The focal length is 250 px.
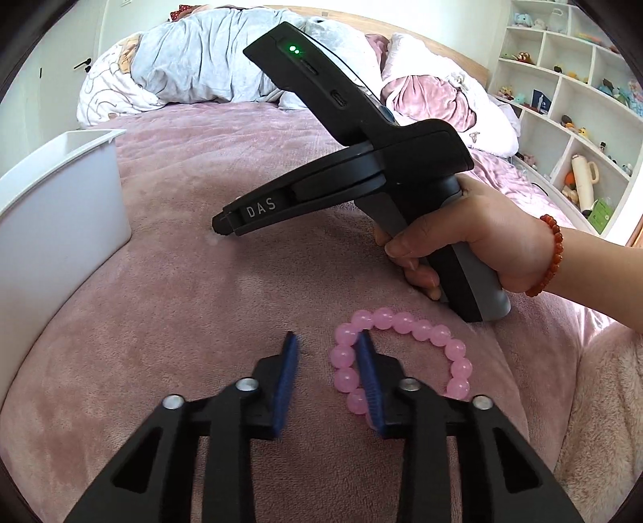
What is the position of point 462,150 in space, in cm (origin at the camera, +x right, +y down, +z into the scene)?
(5.1, -4.7, 7.2)

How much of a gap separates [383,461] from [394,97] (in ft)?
2.927

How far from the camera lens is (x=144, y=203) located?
0.623 ft

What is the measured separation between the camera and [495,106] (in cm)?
74.1

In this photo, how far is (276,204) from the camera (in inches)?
3.99

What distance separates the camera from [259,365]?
3.64 inches

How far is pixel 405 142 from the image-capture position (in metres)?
0.079

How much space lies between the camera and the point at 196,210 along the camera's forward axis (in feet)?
0.604

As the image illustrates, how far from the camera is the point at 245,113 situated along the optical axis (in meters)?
0.488

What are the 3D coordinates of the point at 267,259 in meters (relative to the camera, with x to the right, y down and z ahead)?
(-0.035, -0.011, 0.153)

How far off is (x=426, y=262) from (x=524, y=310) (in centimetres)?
10.3

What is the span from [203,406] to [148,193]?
23.7 centimetres

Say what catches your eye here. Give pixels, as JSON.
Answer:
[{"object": "white box", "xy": [60, 209]}, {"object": "pink bead bracelet", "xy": [418, 328]}]

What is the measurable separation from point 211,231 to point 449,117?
942 millimetres

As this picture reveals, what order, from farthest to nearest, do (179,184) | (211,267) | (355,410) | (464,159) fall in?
(179,184) → (211,267) → (355,410) → (464,159)

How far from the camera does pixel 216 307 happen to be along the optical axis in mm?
126

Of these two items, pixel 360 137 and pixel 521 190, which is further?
pixel 521 190

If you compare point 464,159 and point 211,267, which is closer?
point 464,159
